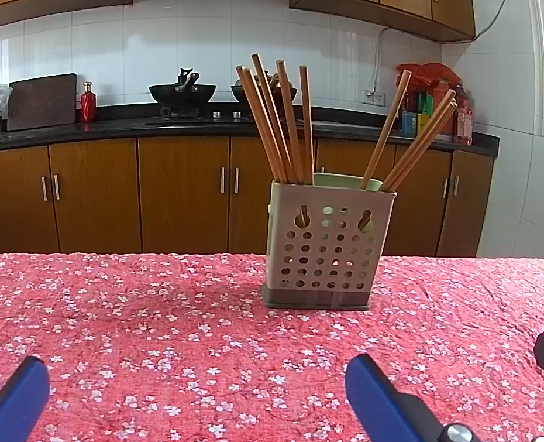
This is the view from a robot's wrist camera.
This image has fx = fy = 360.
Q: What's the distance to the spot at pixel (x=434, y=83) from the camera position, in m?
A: approx. 1.84 m
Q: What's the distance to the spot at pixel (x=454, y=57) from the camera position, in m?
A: approx. 1.98 m
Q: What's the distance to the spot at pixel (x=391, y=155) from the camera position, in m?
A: approx. 1.60 m
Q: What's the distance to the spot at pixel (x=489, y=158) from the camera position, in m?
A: approx. 1.76 m
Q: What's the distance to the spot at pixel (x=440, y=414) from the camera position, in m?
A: approx. 0.24 m
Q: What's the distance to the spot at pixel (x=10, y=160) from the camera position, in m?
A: approx. 1.18 m
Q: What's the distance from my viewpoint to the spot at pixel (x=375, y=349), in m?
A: approx. 0.33 m
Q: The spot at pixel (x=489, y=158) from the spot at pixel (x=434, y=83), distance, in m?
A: approx. 0.52 m
